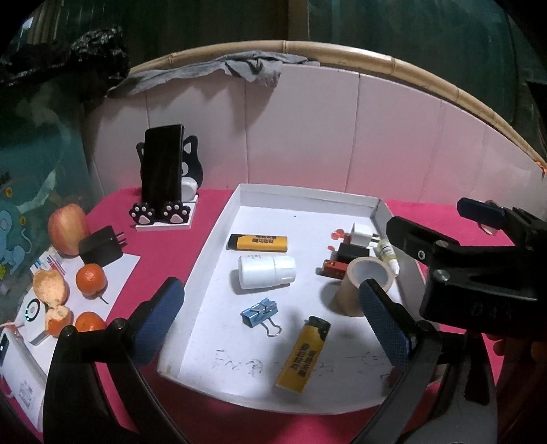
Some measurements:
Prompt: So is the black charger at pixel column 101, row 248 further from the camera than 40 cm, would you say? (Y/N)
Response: N

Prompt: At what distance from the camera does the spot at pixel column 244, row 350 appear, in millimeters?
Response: About 169 mm

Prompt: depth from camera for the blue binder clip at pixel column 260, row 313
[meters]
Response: About 0.192 m

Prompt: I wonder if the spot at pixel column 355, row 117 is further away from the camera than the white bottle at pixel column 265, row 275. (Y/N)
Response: Y

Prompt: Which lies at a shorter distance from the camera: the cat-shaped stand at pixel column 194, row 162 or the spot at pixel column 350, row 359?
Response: The spot at pixel column 350, row 359

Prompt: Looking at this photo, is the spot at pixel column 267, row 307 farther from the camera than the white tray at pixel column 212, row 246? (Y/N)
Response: N

